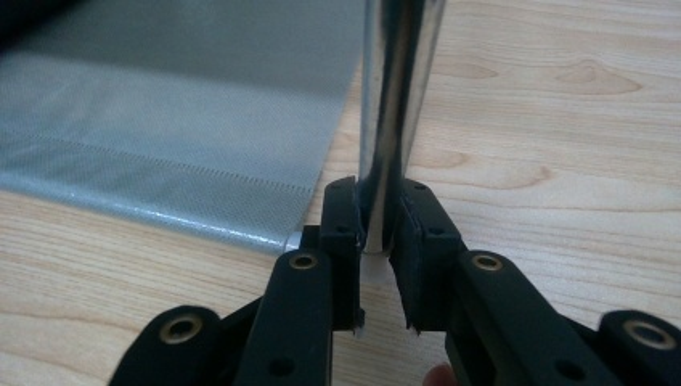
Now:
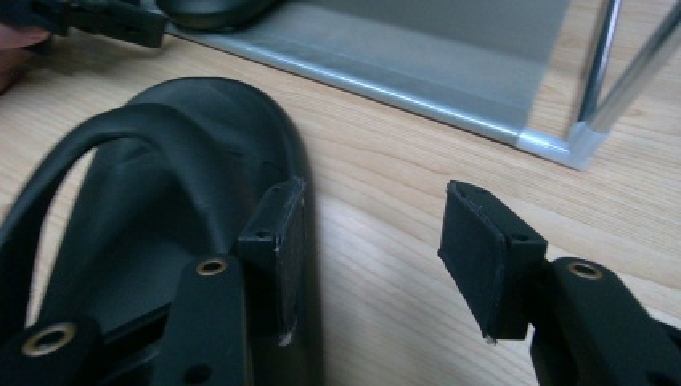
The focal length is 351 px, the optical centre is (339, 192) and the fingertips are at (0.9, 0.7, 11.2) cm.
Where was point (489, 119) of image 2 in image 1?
[246, 225]
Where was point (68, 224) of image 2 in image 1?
out of view
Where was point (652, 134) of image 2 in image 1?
[480, 192]
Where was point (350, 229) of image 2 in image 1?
out of view
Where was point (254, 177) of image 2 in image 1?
out of view
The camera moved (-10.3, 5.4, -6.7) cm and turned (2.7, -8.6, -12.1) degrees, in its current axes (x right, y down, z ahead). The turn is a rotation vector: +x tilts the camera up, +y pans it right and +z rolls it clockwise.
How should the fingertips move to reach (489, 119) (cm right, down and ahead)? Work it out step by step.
In image 1: (246, 225)
Lens distortion: small
Without the rotation = (246, 225) rotated by (-2.7, 8.6, 12.1) degrees = (294, 226)
Shift in x = 294 - 489 = -195 px
Pixels from centre = 294 - 339 = -45 px
Depth = (focal length * move right - pixels from centre * move ahead) / shift = (351 * (-10.3) - (-45) * (-6.7)) / (-195) = (-3615.3 - 301.5) / (-195) = -3916.8 / (-195) = 20.1 cm
Right of the camera = (x - centre x) * depth / focal length = (489 - 339) * 20.1 / 351 = 8.6 cm
Down from the camera = (y - centre y) * depth / focal length = (119 - 192) * 20.1 / 351 = -4.2 cm
From the fingertips = (right, down, depth) - fingertips = (8.6, -4.2, 20.1) - (0.9, 0.7, 11.2) = (7.7, -4.9, 8.9) cm
Is that point where the fingertips would close? no
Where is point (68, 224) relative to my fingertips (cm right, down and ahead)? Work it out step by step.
In image 1: out of view, so can't triangulate
Depth ~ 16.3 cm
Right of the camera ~ -12.8 cm
Down from the camera ~ 1.5 cm
From the fingertips = (right, down, depth) - fingertips = (-12.8, 1.5, 16.3) - (0.9, 0.7, 11.2) = (-13.7, 0.8, 5.1) cm
Is that point where the fingertips would close? no
